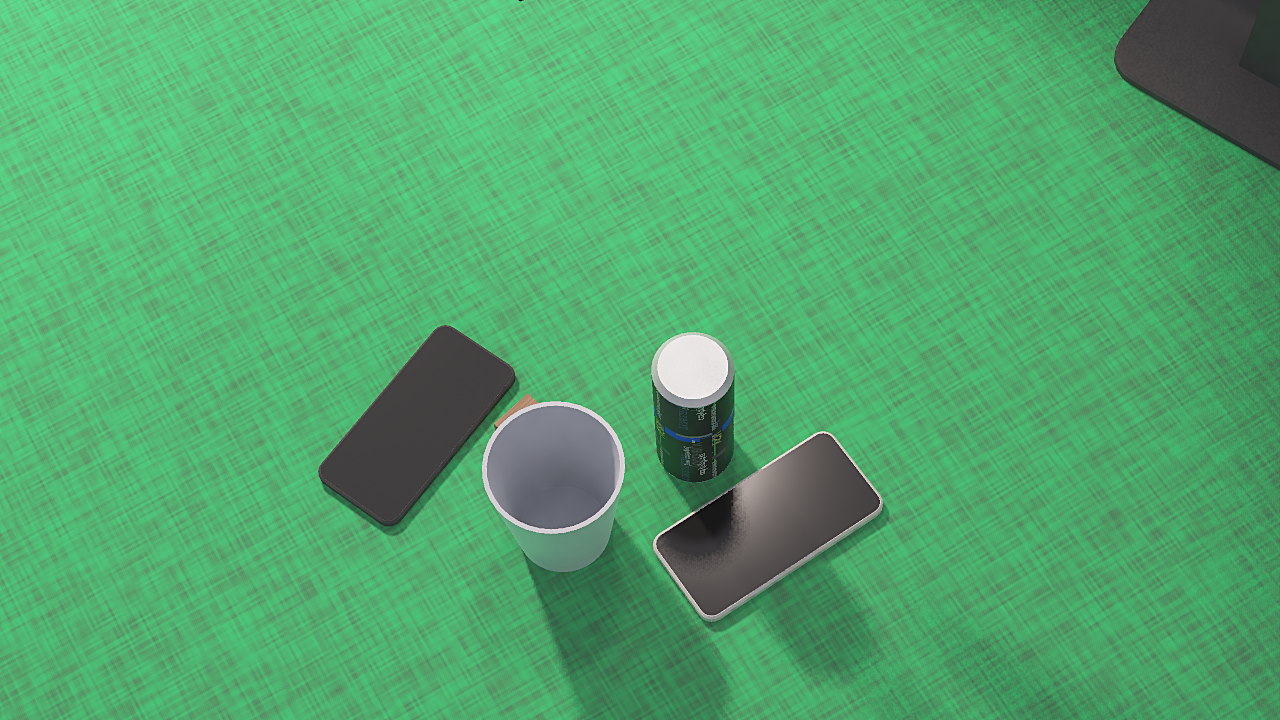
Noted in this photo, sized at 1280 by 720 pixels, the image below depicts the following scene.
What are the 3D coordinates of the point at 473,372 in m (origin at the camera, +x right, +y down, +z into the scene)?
(-0.116, 0.009, 1.636)

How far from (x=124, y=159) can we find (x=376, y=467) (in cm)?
32.1

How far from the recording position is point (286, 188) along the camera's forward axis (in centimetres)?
171.3

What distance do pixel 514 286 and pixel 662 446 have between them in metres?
0.183

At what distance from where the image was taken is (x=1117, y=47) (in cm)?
173.0

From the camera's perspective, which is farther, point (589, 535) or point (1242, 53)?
point (1242, 53)

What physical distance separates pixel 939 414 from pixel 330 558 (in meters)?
0.428

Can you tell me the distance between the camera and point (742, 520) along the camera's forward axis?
1.583 meters

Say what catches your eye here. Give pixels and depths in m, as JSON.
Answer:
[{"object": "cup", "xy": [556, 482], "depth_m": 1.597}]

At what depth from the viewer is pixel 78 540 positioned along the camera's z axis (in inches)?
63.05

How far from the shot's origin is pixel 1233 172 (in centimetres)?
169.3

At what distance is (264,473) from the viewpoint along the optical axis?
1.618m

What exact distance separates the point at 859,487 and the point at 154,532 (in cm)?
48.1

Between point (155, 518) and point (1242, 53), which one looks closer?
point (155, 518)

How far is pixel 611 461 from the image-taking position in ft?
5.010

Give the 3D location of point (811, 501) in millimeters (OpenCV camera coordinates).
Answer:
(116, 96, 1587)

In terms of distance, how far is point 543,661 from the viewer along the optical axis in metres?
1.554

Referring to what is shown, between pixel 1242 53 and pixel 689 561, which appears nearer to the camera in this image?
pixel 689 561
